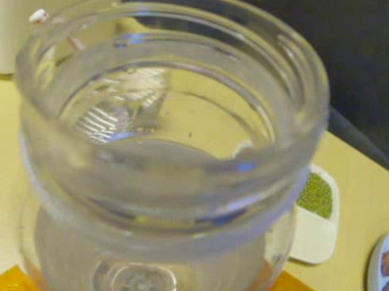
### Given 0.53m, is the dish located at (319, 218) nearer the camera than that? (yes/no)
Yes

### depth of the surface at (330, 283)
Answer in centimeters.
28.9cm

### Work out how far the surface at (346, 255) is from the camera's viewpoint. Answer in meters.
0.319m

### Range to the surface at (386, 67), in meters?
0.502m

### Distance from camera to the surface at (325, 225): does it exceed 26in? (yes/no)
No

